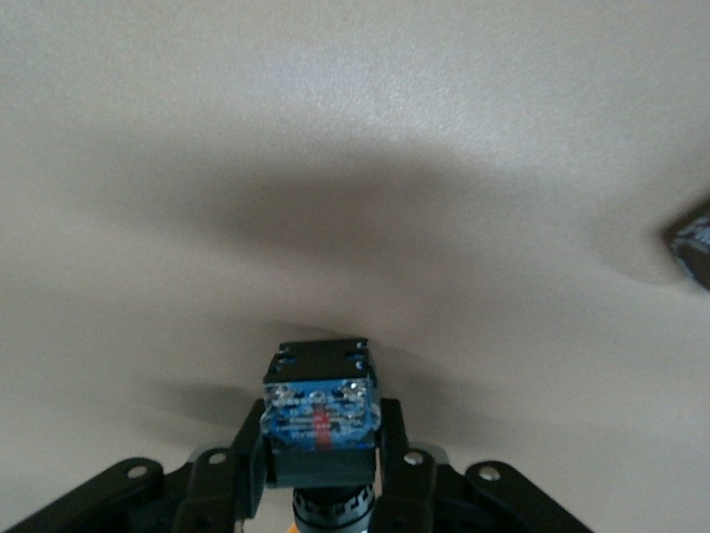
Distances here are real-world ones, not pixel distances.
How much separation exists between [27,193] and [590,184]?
0.19 meters

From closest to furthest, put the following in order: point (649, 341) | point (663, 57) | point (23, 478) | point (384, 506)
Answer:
point (384, 506), point (663, 57), point (649, 341), point (23, 478)

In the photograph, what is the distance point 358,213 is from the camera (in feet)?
0.47

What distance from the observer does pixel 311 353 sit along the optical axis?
14.6 cm

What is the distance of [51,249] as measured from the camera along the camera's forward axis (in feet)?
0.49

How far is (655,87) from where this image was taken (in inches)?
5.04

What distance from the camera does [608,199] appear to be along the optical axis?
13.7 cm

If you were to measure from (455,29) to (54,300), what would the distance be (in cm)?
16.4

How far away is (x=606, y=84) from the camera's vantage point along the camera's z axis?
5.06 inches

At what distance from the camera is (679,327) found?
147 mm

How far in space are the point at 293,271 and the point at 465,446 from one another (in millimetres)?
93

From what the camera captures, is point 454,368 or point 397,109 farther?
point 454,368

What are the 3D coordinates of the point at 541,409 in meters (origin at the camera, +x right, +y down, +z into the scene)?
(0.068, 0.052, 0.158)

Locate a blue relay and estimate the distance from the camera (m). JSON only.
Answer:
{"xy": [320, 412], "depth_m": 0.131}

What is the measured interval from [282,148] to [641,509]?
0.19 meters

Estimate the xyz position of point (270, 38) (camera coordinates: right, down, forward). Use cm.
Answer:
(-2.7, -7.0, 12.9)

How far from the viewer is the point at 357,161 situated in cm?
13.7

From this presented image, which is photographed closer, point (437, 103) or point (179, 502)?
point (179, 502)
